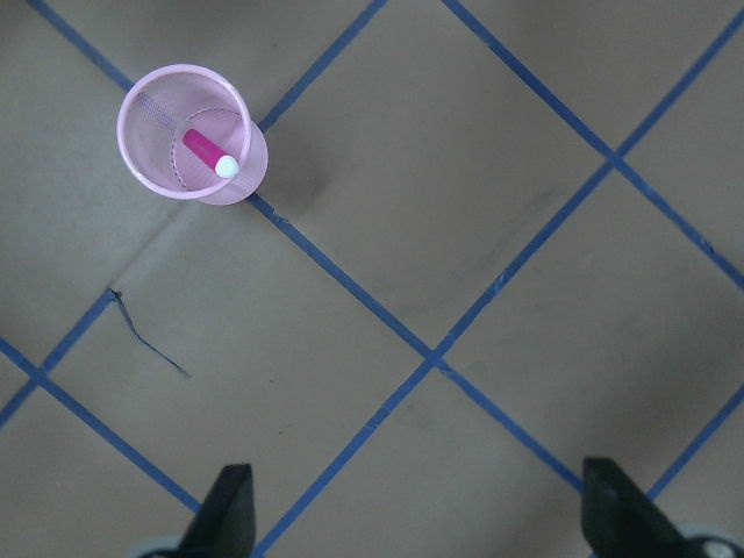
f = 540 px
Which way should you move, and how far in each direction, so you point directly at the pink cup? Tell me briefly. Move 0.159 m left and 0.169 m up.
How distant is the pink pen from the gripper fingertips? Tell me briefly. It's 0.257 m.
What is the depth gap between the gripper fingertips and the pink cup, along the approach direction only? Tell me briefly. 0.256 m more.
